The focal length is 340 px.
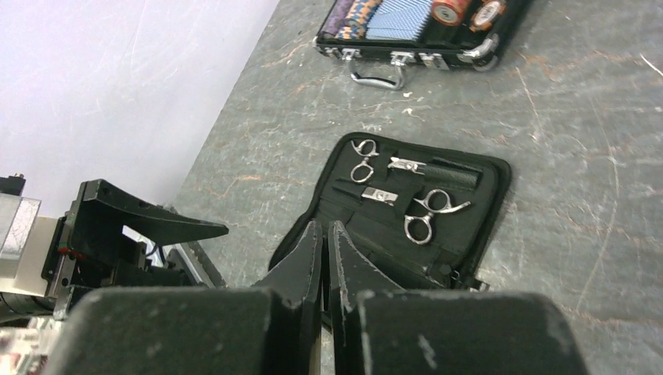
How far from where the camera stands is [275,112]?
0.60 m

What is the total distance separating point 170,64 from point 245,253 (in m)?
0.51

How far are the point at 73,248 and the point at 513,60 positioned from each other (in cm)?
41.8

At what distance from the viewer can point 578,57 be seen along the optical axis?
0.29 m

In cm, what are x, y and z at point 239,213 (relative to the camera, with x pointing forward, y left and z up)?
(56.7, 15.1, -4.2)

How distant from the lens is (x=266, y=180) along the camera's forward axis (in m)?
0.55

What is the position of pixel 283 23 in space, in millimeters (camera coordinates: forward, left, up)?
(718, 99, 354)

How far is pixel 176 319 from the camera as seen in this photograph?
0.106 ft

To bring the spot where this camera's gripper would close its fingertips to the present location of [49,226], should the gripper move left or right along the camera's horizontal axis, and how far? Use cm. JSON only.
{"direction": "left", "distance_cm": 20.5}

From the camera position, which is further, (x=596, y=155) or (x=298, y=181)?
(x=298, y=181)

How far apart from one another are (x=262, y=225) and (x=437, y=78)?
0.32m

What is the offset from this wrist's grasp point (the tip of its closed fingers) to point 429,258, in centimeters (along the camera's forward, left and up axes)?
(15.8, -9.2, -4.6)

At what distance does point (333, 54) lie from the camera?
486mm

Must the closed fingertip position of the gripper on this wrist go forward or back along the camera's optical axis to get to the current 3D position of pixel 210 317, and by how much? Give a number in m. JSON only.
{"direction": "back", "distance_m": 0.117}

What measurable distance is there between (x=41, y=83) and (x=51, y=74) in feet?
0.08

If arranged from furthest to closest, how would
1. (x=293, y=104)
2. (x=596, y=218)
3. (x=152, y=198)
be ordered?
(x=152, y=198)
(x=293, y=104)
(x=596, y=218)

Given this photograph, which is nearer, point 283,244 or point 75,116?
point 283,244

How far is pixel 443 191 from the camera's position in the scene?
1.043 ft

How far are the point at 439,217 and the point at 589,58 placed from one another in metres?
0.18

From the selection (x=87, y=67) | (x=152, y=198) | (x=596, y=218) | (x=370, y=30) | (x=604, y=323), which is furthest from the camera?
(x=152, y=198)

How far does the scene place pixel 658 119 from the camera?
0.24 meters

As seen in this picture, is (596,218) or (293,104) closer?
(596,218)

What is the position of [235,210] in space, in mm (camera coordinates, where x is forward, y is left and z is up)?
(577, 161, -37)

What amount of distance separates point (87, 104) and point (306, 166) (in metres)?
0.53

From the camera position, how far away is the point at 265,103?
0.64m

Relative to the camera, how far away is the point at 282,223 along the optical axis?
1.577 feet

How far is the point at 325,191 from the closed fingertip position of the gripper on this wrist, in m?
0.28
